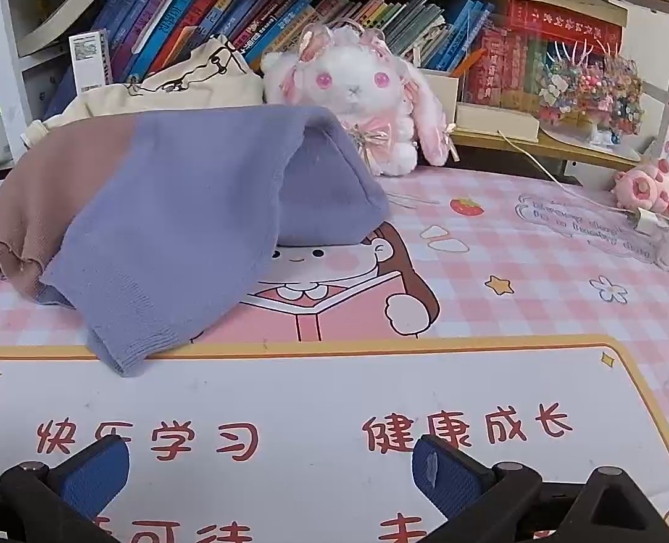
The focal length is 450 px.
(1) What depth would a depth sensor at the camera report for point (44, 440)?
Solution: The camera is 22.0 centimetres from point (44, 440).
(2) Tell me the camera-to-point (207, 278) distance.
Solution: Point (207, 278) sits about 33.3 centimetres away.
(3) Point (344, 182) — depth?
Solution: Approximately 39.4 centimetres.
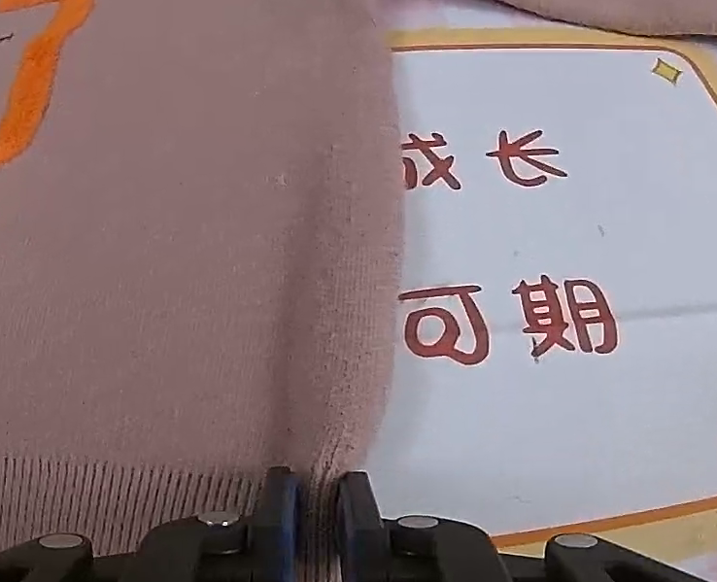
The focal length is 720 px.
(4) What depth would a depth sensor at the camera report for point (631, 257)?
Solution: The camera is 21.5 centimetres from point (631, 257).
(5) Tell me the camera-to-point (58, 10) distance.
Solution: Point (58, 10) sits about 28.8 centimetres away.
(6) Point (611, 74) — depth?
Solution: Approximately 26.9 centimetres.
